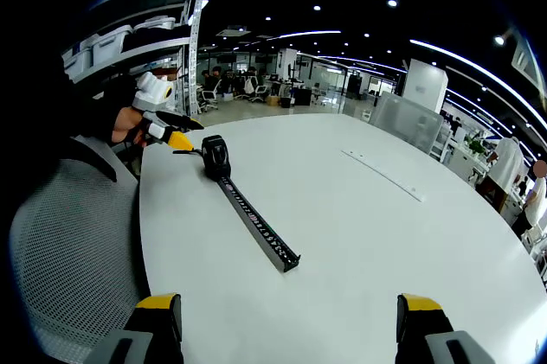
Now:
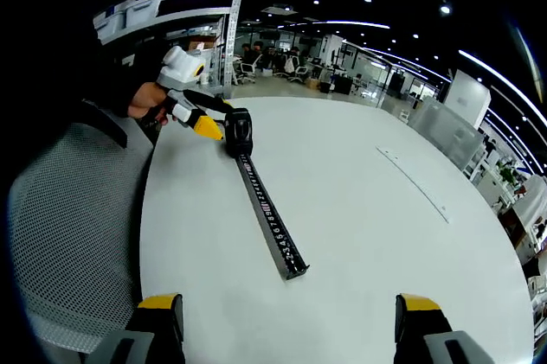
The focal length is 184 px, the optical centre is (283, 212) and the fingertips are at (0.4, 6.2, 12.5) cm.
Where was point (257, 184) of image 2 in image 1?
[241, 200]
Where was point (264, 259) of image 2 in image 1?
[258, 259]
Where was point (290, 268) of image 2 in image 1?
[285, 262]
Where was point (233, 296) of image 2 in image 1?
[230, 300]
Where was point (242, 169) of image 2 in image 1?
[225, 190]
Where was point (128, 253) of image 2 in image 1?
[134, 276]
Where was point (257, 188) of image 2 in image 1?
[242, 203]
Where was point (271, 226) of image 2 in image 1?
[261, 232]
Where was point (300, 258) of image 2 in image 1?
[291, 251]
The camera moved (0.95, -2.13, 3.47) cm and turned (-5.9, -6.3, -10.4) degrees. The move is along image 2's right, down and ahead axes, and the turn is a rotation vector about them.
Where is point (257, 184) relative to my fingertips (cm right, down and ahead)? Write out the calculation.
Match in image 1: (241, 200)
Lens distortion: small
Corrected for the turn = (241, 200) rotated by (5.9, 6.3, 10.4) degrees = (266, 176)
Parallax in x = 266 - 257 = 9 px, too small to triangulate
Estimated depth: about 28.2 cm
Right of the camera = (x - centre x) * depth / focal length = (257 - 283) * 28.2 / 184 = -4.0 cm
Down from the camera = (y - centre y) * depth / focal length = (184 - 212) * 28.2 / 184 = -4.3 cm
From the fingertips = (right, down, depth) - fingertips = (-4.0, -4.3, 28.2) - (0.4, 6.2, 12.5) = (-4.4, -10.5, 15.7) cm
Is that point where the fingertips would close? no
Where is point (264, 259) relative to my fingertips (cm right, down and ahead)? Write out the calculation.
Match in image 1: (258, 259)
Lens distortion: small
Corrected for the turn = (258, 259) rotated by (5.9, 6.3, 10.4) degrees = (272, 236)
Parallax in y = 236 - 259 = -23 px
Pixels from centre = 236 - 212 = 24 px
Depth = (focal length * move down - pixels from centre * move ahead) / parallax = (184 * (-2.13) - 24 * 3.47) / (-23) = (-391.92 - 83.28) / (-23) = -475.2 / (-23) = 20.7 cm
Right of the camera: about -2.3 cm
Down from the camera: about 5.5 cm
From the fingertips = (right, down, depth) - fingertips = (-2.3, 5.5, 20.7) - (0.4, 6.2, 12.5) = (-2.7, -0.7, 8.2) cm
Is that point where the fingertips would close? no
